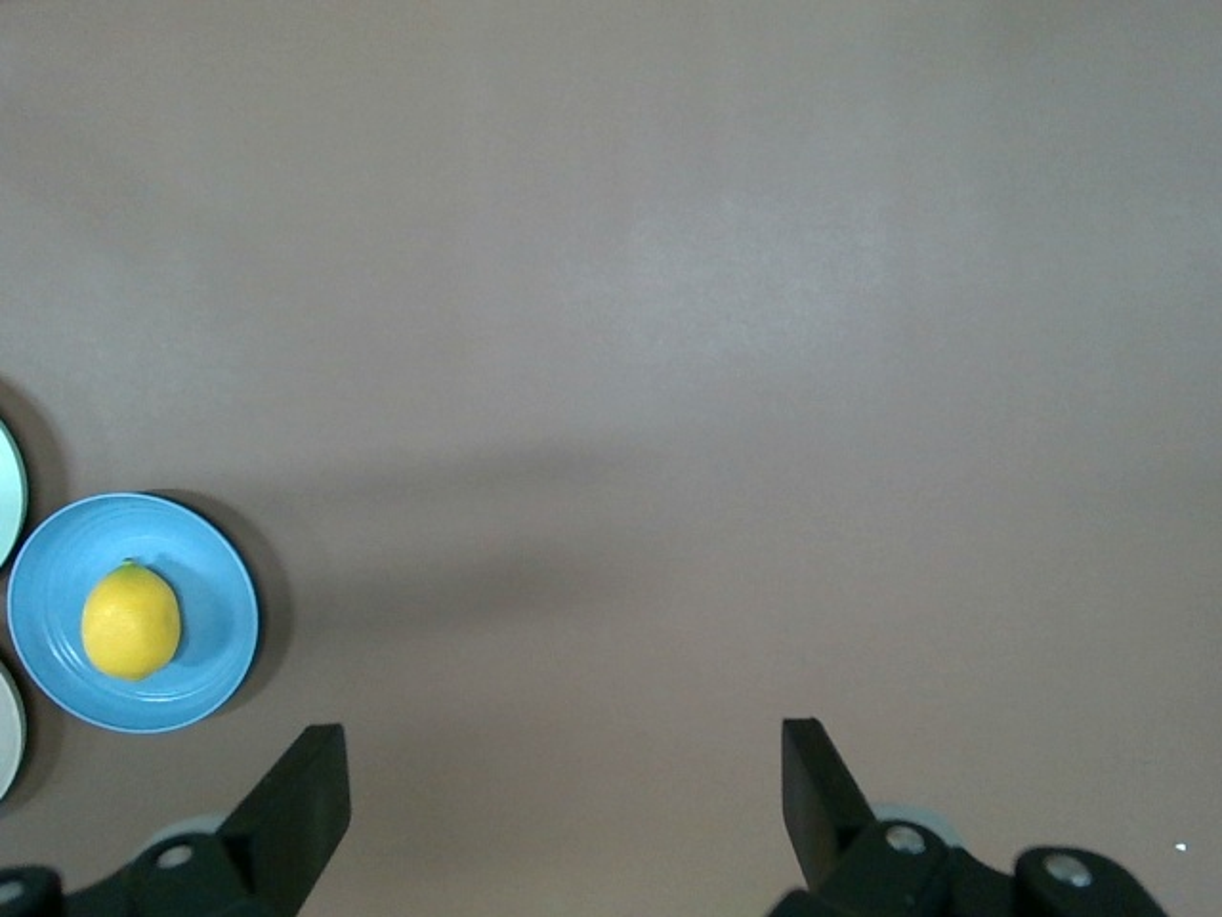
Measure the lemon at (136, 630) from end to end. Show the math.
Actual size ~ 7.6 cm
Opposite edges: (94, 587), (166, 660)
Size in pixels = sqrt((166 - 94)**2 + (660 - 587)**2) = 103 px
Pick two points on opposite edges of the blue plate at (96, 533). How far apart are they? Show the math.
Actual size ~ 19.7 cm
Opposite edges: (132, 493), (132, 732)
Size in pixels = 732 - 493 = 239 px
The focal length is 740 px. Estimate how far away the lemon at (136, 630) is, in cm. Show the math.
Distance from the camera = focal length * actual size / size in pixels = 740 * 7.6 / 103 = 54.6 cm
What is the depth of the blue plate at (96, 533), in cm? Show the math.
Distance from the camera = focal length * actual size / size in pixels = 740 * 19.7 / 239 = 61.0 cm
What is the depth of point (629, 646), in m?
0.610
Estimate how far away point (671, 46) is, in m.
0.551
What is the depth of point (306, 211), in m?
0.567
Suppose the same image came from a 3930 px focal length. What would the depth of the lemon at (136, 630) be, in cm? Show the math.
Distance from the camera = focal length * actual size / size in pixels = 3930 * 7.6 / 103 = 290.0 cm
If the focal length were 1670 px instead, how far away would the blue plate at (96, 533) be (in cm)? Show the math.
Distance from the camera = focal length * actual size / size in pixels = 1670 * 19.7 / 239 = 137.7 cm
